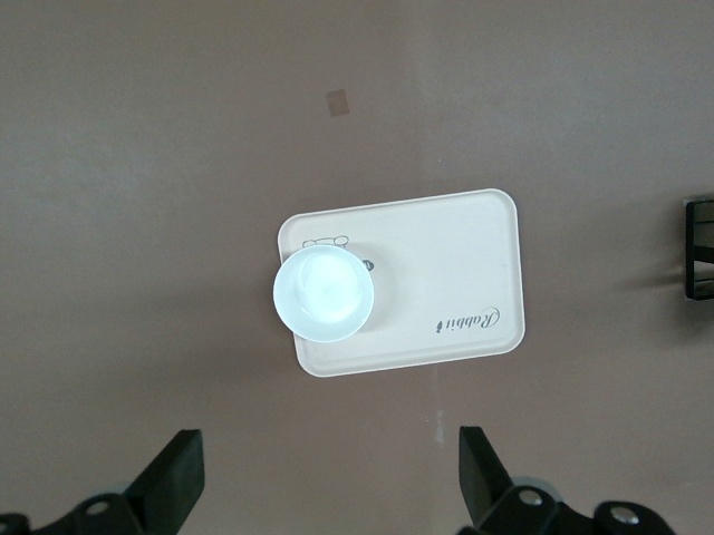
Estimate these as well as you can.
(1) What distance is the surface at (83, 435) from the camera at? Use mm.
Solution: 604 millimeters.
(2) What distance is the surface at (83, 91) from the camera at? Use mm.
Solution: 528 millimeters.
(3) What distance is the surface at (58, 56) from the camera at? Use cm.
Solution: 52.1 centimeters.
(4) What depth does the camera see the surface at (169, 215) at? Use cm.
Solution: 55.4 centimeters.
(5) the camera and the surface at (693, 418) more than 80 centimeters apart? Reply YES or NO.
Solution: NO.
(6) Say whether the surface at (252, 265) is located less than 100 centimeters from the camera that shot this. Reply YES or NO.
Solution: YES.
